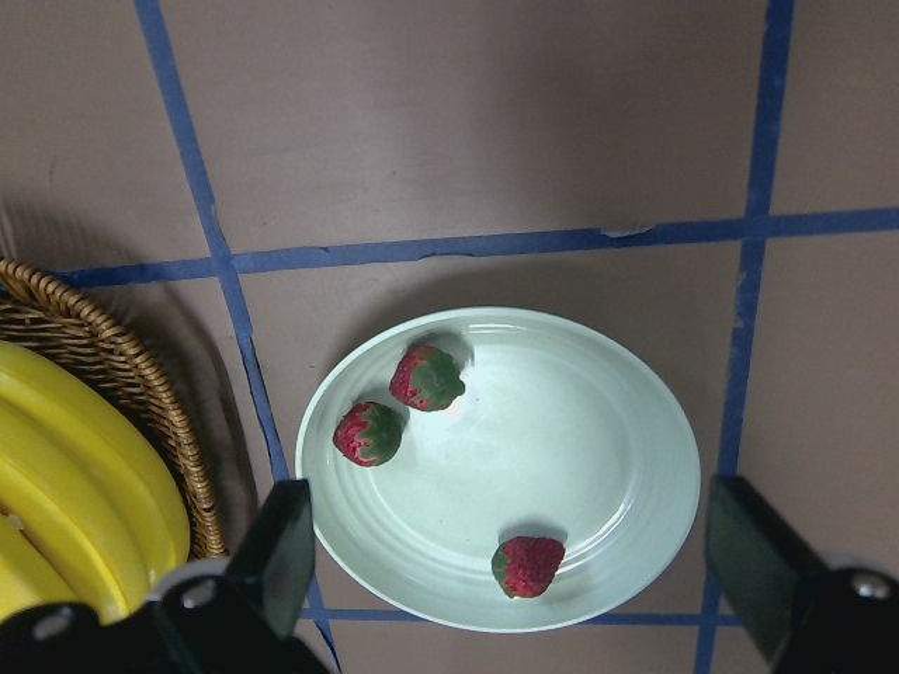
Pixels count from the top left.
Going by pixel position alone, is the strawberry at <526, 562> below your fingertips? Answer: Yes
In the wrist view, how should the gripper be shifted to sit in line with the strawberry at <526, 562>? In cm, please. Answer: Right: 2 cm, down: 12 cm
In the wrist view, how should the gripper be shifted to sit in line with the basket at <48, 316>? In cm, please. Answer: Left: 22 cm, up: 1 cm
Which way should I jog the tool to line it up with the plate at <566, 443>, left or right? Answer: Right
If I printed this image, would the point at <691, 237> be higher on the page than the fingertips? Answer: Yes
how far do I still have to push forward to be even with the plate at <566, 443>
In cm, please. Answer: 16 cm
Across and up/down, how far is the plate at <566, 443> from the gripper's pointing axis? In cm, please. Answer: Right: 4 cm, down: 5 cm
